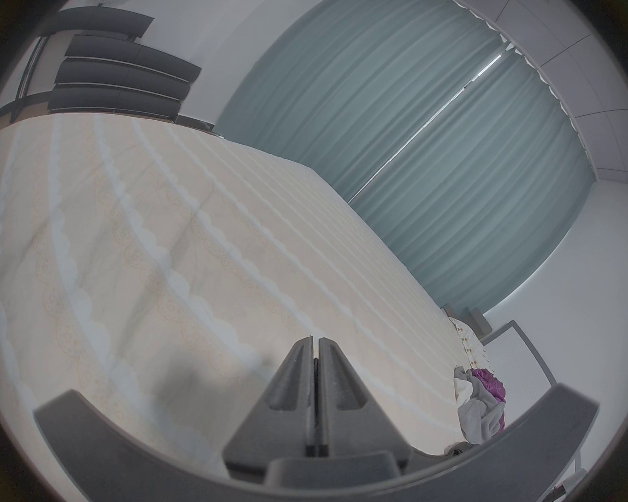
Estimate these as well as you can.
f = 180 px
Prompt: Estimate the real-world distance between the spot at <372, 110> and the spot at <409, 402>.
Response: Somewhere around 1635 millimeters.

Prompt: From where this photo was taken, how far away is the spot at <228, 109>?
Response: Somewhere near 1490 millimeters.

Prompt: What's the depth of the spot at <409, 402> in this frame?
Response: I'd say 205 millimeters.

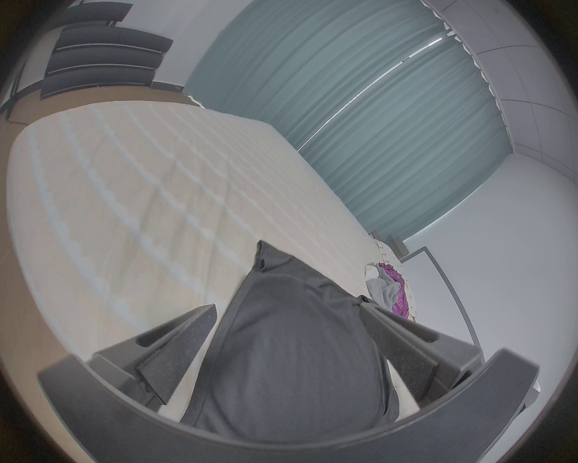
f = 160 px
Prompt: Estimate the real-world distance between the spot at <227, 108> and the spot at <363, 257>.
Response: Somewhere around 1962 millimeters.

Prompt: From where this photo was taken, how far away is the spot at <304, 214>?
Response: Somewhere near 551 millimeters.

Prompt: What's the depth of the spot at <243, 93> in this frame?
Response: I'd say 1291 millimeters.

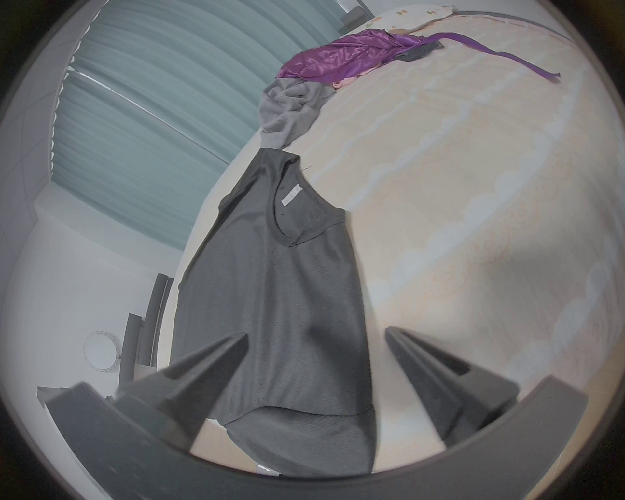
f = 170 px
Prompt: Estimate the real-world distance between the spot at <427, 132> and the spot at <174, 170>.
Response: Somewhere around 2088 millimeters.

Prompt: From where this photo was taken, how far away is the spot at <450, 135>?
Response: Somewhere near 96 millimeters.

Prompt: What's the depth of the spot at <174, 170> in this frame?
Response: I'd say 1341 millimeters.

